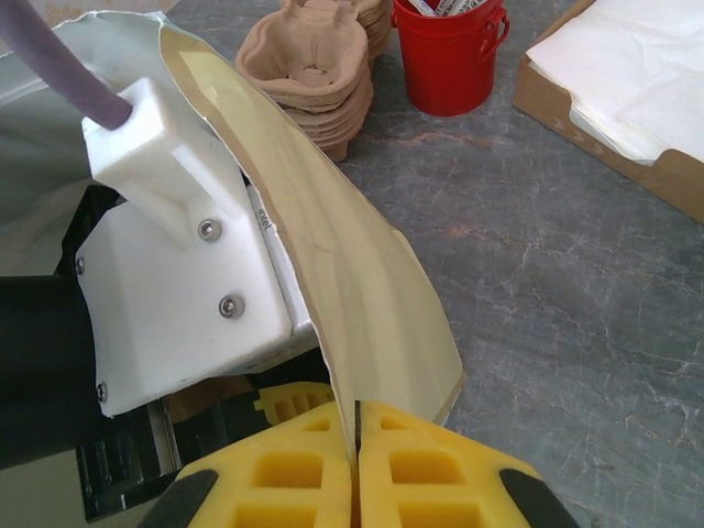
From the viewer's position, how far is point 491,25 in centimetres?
35.2

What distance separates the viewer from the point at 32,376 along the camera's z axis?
0.362 ft

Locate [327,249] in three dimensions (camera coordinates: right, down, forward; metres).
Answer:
(-0.007, -0.003, 0.103)

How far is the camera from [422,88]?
0.421 meters

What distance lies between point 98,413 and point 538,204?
0.365 meters

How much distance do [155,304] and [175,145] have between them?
42 mm

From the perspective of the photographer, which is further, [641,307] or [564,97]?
[564,97]

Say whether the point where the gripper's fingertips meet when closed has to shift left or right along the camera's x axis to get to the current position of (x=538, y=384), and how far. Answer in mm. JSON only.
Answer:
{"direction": "right", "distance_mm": 138}

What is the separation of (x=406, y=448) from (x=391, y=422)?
1.0 centimetres

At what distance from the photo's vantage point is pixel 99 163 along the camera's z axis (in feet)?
0.290

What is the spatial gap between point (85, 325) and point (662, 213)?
1.354 ft

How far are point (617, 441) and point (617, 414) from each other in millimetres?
19

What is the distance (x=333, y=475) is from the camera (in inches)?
2.46

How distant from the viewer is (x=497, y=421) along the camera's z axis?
1.057ft

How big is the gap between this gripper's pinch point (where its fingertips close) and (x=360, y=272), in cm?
3.9

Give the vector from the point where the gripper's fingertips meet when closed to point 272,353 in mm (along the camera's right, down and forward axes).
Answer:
(-20, -13, 8)

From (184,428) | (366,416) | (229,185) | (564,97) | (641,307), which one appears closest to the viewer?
(366,416)

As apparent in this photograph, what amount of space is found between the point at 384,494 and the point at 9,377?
0.339 ft

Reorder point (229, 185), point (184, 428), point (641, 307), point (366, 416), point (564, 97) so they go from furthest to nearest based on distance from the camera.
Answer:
point (564, 97)
point (641, 307)
point (184, 428)
point (229, 185)
point (366, 416)

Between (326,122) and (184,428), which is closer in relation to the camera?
(184,428)

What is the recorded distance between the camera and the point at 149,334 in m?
0.107

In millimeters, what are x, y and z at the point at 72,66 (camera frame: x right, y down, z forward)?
(-51, -35, 77)

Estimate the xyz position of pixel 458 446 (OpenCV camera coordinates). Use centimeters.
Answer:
(1.7, 3.0, 7.0)

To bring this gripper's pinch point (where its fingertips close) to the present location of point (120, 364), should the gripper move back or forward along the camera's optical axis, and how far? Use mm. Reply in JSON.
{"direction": "forward", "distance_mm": 20}

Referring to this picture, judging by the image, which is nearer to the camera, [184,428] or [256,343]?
[256,343]

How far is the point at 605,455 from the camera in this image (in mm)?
300

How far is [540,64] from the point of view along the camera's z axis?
1.228ft
